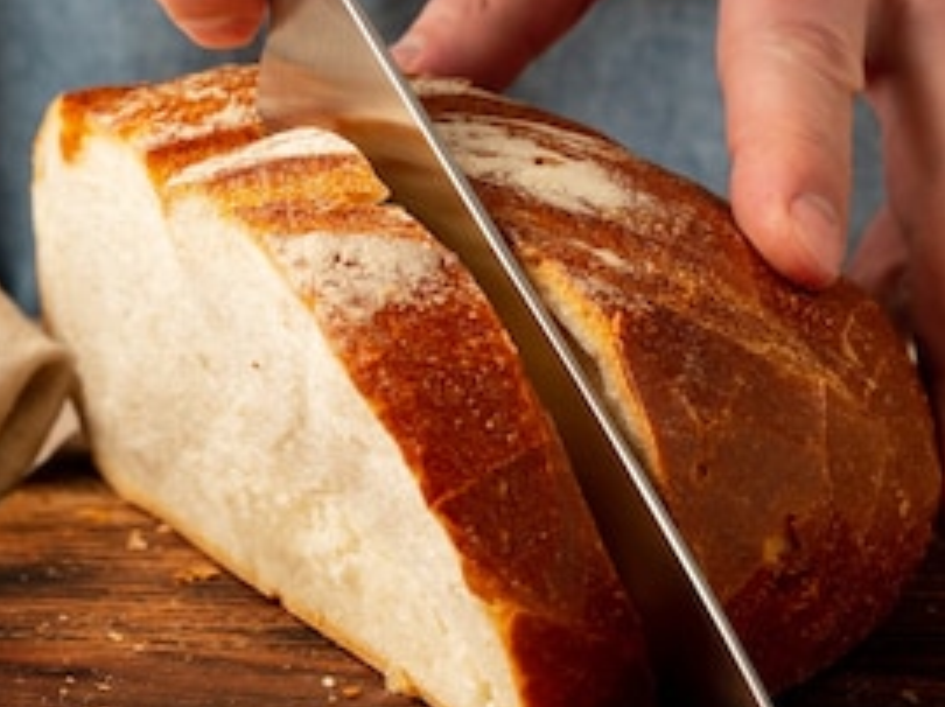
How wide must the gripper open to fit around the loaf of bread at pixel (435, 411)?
11.0 centimeters
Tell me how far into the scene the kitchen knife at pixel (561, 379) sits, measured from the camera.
78.7 centimeters
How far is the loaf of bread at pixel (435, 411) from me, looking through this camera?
78.4 centimeters
